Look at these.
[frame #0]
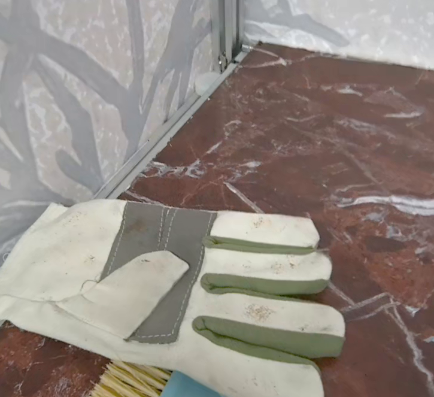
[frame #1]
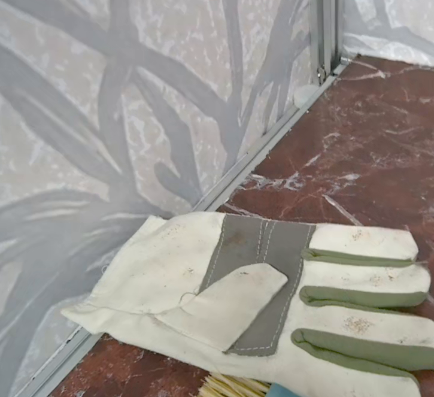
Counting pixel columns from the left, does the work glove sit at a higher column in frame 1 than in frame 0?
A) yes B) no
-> A) yes
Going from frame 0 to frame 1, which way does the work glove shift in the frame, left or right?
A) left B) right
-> B) right
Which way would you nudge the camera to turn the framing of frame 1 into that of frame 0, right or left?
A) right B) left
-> A) right
